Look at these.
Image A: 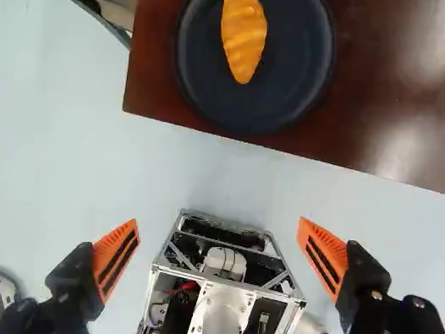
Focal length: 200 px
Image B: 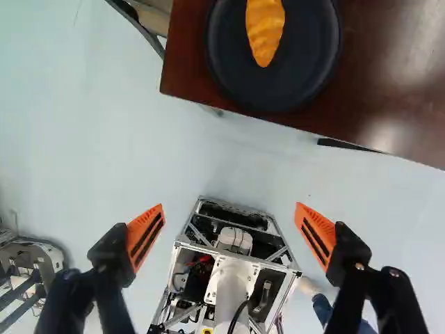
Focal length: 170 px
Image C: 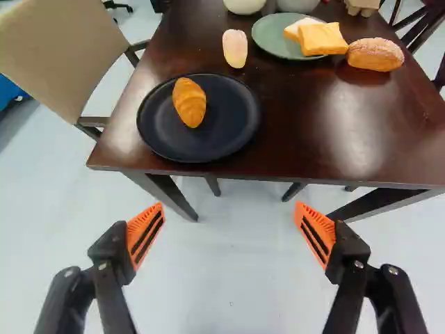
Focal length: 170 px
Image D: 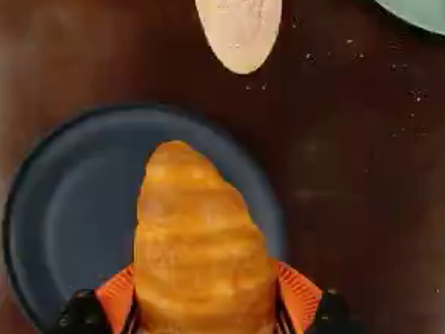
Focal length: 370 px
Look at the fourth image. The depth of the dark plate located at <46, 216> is 12.9in.
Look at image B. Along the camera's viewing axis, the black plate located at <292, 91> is 13.2in out.
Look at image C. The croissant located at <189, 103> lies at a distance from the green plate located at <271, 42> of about 13.6in.
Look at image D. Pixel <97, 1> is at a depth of 12.7in.
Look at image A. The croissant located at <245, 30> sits 12.1in from the camera.
